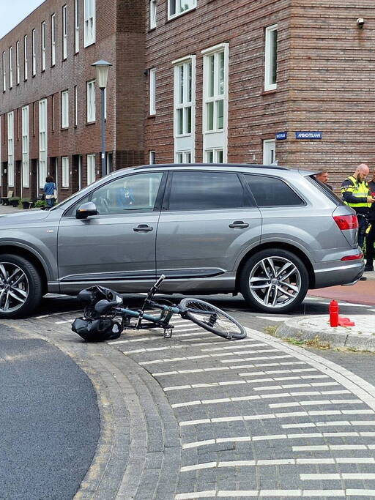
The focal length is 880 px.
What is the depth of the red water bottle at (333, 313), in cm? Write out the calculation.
Edges: (333, 299), (333, 327)
Physical span: about 27.0 cm
Span in the image = 327 - 299 = 28 px
Depth = focal length * physical span / span in the image = 880 * 27.0 / 28 = 848.6 cm
